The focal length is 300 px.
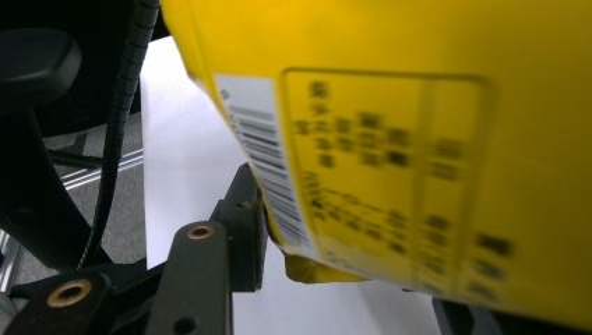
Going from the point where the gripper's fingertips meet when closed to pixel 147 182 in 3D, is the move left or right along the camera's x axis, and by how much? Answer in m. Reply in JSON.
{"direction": "left", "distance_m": 0.111}

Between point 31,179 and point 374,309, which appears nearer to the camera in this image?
point 374,309

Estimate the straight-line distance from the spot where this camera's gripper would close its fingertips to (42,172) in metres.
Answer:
0.274

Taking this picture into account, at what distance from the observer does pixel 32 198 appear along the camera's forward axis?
0.270 metres

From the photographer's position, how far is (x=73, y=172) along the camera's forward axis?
3.919ft

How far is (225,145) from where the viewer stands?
8.60 inches

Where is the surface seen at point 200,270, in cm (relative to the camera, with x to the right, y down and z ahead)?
(-2.0, 2.1, 6.3)

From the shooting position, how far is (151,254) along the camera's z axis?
0.173m

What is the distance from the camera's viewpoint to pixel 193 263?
0.213 ft

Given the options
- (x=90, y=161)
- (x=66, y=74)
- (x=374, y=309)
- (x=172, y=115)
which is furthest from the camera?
(x=90, y=161)

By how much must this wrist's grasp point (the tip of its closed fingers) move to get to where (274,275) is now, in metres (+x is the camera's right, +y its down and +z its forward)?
(-0.020, 0.049, 0.043)

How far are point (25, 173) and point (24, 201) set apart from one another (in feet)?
0.107

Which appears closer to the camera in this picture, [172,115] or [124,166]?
[172,115]

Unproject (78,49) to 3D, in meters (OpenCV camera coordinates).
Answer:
(-0.168, -0.091, 0.234)

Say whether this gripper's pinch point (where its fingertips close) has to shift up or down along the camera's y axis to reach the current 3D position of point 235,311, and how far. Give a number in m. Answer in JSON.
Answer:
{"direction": "down", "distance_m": 0.064}

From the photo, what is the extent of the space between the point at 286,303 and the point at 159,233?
88mm

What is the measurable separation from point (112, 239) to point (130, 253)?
3.90 inches

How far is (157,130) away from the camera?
23.9 centimetres

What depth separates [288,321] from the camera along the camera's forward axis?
0.141m

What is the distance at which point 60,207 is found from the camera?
0.969ft

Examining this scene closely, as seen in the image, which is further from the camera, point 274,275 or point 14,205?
point 14,205

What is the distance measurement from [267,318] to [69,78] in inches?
8.22

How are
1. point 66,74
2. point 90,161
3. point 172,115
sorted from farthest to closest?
point 90,161, point 172,115, point 66,74

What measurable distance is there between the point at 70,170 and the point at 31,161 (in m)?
1.167

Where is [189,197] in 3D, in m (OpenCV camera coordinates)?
(-0.068, 0.019, 0.195)

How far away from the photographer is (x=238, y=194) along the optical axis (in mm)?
87

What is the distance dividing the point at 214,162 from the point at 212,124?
0.126 ft
